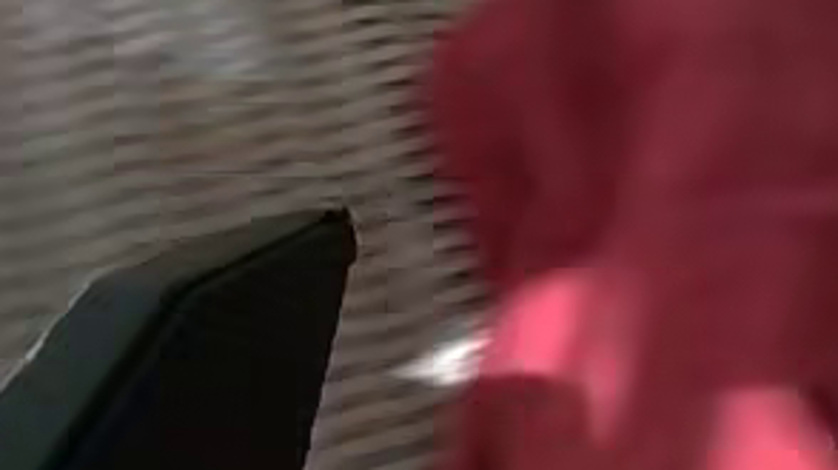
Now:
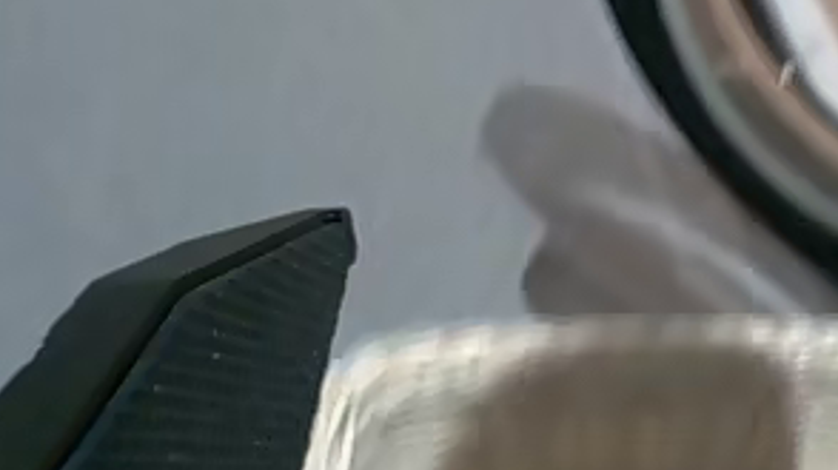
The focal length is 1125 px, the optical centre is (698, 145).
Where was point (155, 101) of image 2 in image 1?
out of view
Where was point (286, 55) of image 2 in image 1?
out of view
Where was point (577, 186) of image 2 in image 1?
out of view
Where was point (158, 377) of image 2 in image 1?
on the gripper
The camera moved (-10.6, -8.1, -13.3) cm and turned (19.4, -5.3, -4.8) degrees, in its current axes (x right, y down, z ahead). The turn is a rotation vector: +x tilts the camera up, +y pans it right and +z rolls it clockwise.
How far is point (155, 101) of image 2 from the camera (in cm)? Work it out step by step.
In image 1: out of view, so can't triangulate
Depth by eye: about 79.5 cm
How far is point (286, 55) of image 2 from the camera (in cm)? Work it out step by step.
In image 1: out of view, so can't triangulate
Depth by eye: about 85.0 cm
